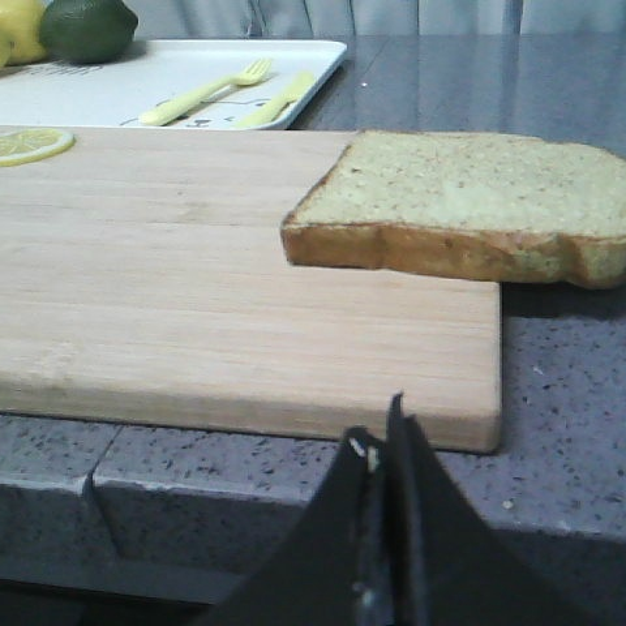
Is the bread right of the gripper or left of it? Answer in a sentence.
Relative to the gripper, the bread is on the right.
Please estimate how far the bread lies ahead of the gripper tips along its pointing axis. I need it in cm. Answer in a sentence.
To be level with the bread, the gripper must still advance 15.3 cm.
